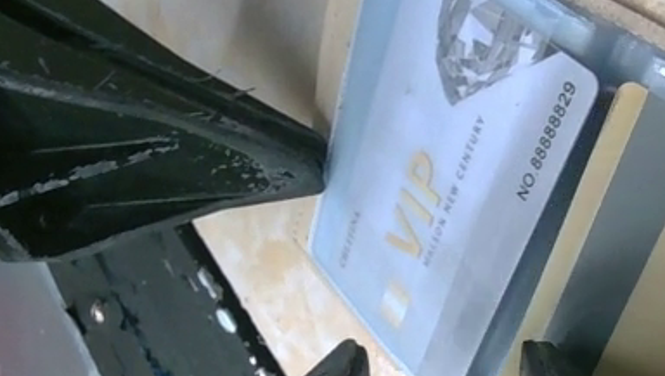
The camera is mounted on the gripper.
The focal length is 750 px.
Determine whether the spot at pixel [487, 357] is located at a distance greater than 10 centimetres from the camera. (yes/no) yes
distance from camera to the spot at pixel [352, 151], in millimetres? 187
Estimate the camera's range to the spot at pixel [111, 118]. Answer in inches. 7.4
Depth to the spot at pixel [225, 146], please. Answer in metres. 0.189
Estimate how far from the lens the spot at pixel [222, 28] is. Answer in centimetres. 24.5
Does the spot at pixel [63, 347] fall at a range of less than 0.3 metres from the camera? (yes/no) no
